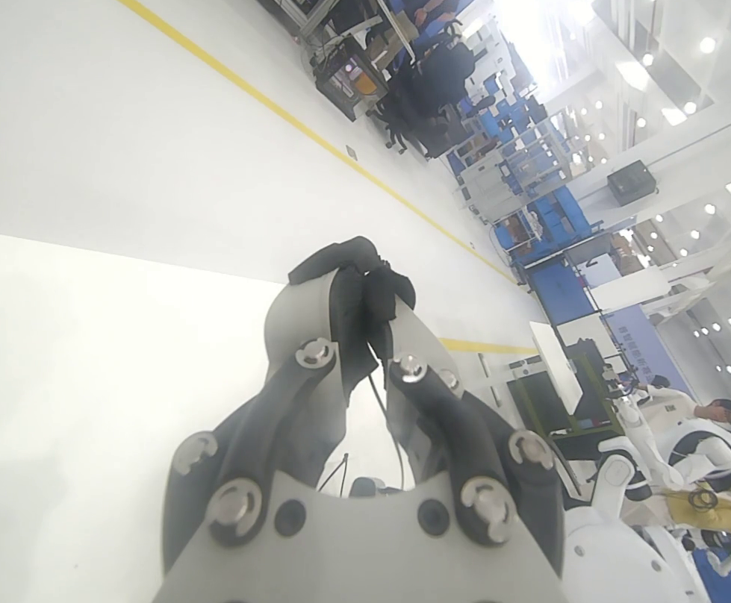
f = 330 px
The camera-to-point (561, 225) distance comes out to 5.83 m.
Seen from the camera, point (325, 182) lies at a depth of 2.14 m.
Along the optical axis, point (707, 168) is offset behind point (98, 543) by 4.95 m.
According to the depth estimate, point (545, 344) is 2.17 m from the camera.
